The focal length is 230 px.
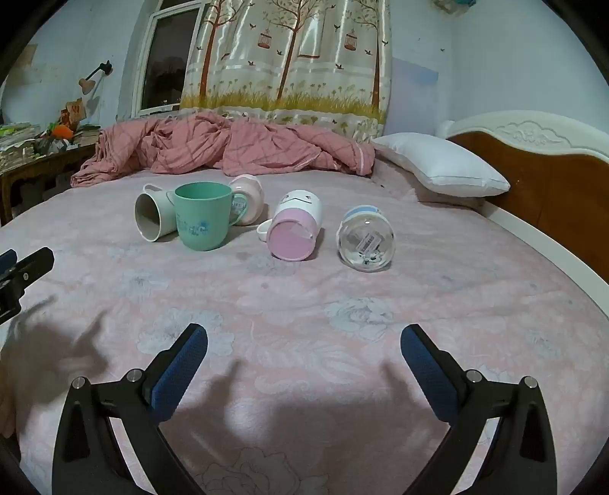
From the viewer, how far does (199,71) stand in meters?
0.904

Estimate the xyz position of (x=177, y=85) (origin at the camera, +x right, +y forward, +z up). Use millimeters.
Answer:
(-872, 1090, 1184)

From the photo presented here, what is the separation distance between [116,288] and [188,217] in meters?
0.139

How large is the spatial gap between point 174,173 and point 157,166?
12.4 centimetres

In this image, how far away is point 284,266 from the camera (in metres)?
0.290

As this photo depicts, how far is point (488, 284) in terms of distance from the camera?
28.2 cm

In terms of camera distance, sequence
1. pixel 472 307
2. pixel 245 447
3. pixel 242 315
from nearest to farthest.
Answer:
pixel 245 447 → pixel 242 315 → pixel 472 307

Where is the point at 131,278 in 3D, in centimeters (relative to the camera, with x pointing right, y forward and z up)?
(-20.8, 22.4, -2.4)

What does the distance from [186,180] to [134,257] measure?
55.9cm

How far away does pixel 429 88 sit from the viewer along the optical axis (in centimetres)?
100.4

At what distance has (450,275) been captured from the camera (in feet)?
1.000

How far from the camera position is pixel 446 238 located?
1.510 ft

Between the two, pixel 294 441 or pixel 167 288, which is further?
pixel 167 288

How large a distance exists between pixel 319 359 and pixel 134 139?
3.915 ft

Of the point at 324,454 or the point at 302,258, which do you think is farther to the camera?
the point at 302,258

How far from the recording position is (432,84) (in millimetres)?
986

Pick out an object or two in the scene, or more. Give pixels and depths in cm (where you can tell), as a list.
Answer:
- green cup [204,215]: 29.3 cm
- white mug [154,217]
- white-and-pink mug [297,229]: 28.6 cm
- blue band [363,209]
- pale pink cup [249,198]: 38.0 cm

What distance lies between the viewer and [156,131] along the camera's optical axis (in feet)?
2.819
